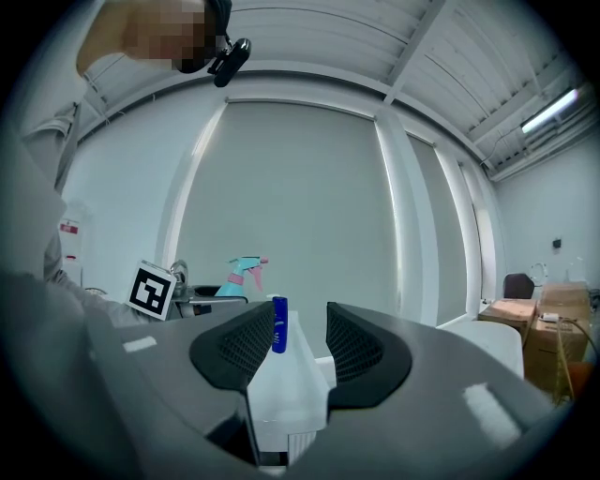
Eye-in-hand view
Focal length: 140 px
Question: Estimate how far from the lens the spot at (351, 112) is. Answer in millimetres. A rough figure will do.
Answer: 1112mm

Question: which is nearer, the spot at (362, 148) or the spot at (363, 252)
Answer: the spot at (363, 252)

Question: How far from the camera would you say the spot at (374, 174) is, in millimetres? A rough figure will do.
Answer: 1023mm

Question: For this image, is the spot at (375, 288) less than 2000mm away from the camera?
Answer: yes

